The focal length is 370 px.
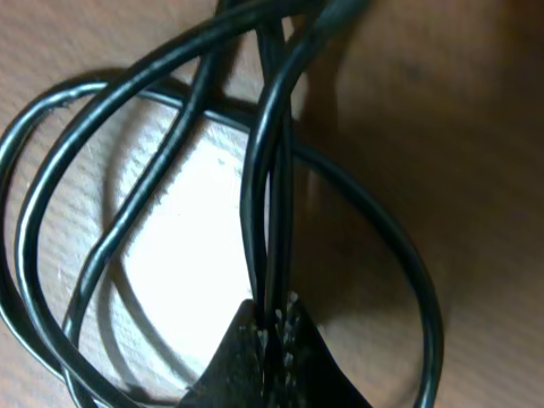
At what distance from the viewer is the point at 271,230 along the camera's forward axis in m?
0.086

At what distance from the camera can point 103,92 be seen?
8.2 centimetres

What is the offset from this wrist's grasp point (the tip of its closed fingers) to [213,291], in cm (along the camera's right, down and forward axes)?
(-1.3, -1.0, 0.8)

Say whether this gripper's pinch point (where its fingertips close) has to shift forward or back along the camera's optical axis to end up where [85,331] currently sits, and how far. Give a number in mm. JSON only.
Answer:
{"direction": "forward", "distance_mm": 19}

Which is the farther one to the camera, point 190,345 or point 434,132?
point 190,345

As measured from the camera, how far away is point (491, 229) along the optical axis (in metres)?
0.086

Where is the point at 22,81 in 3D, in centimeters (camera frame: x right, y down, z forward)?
(-6.3, -3.1, 8.9)

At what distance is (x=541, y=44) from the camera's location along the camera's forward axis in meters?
0.073

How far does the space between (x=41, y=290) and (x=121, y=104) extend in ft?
0.207

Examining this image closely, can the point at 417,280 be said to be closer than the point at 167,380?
Yes

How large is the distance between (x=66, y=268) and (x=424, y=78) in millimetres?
108

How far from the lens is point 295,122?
0.084 m

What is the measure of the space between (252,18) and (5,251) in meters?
0.098

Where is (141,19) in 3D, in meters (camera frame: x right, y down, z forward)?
(-0.029, -0.041, 0.081)

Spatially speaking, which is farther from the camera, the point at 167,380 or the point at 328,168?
the point at 167,380

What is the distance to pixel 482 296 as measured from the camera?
0.302 ft

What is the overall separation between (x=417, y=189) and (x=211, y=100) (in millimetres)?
52

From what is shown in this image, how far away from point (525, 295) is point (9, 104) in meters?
0.138

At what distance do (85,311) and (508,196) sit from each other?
0.119 meters

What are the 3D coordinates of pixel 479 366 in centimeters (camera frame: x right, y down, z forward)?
(5.6, 4.3, 9.9)

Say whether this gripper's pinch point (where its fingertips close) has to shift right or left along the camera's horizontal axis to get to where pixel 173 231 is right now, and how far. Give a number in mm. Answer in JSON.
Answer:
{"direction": "left", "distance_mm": 23}

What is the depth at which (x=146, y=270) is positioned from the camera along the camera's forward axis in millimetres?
103

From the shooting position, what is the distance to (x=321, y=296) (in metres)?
0.098

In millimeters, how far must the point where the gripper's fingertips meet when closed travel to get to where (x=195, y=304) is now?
22

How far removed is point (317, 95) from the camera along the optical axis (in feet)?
0.268
